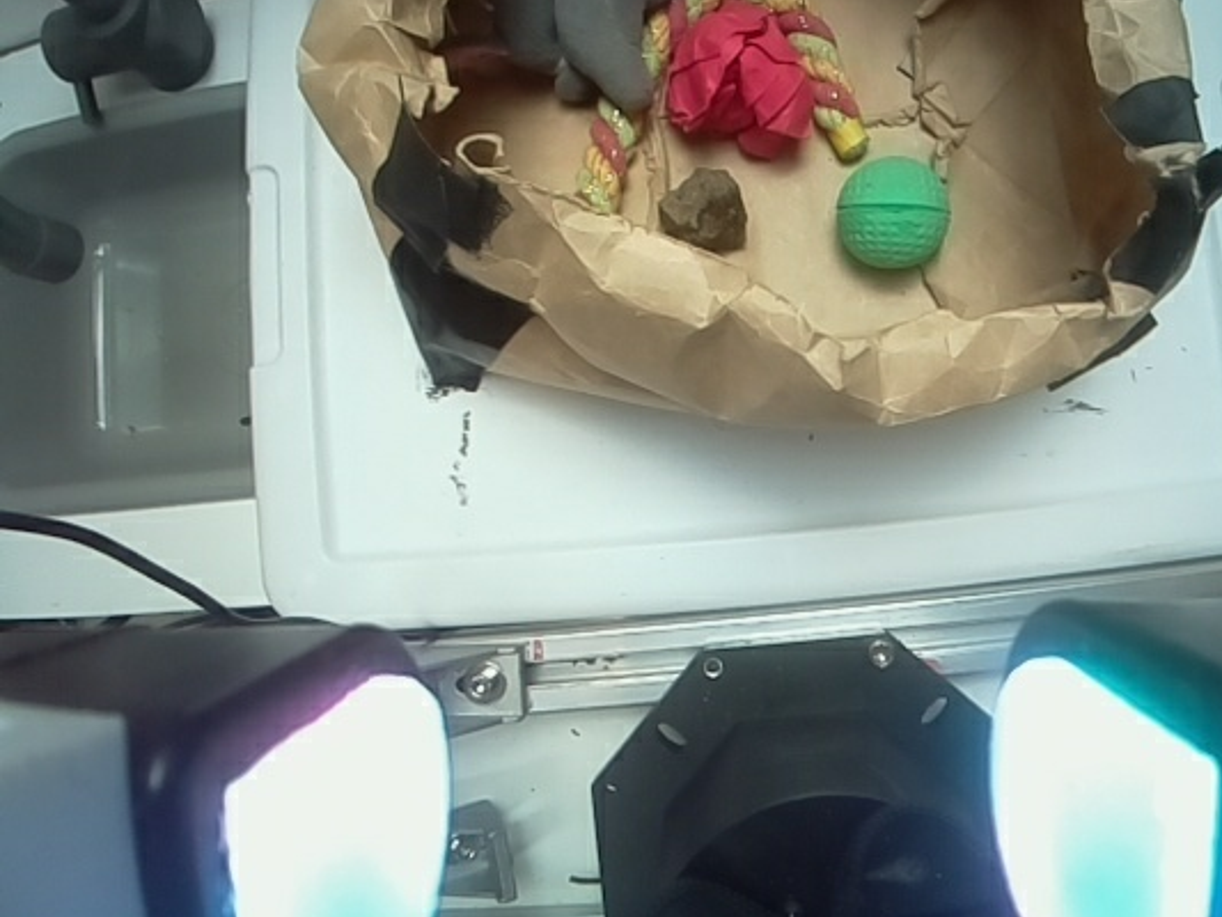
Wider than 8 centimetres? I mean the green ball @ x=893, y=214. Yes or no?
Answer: no
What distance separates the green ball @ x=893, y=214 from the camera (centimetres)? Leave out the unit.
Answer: 25.7
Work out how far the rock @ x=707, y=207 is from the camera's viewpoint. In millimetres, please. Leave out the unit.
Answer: 265
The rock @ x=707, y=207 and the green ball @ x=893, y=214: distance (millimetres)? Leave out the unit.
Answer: 64
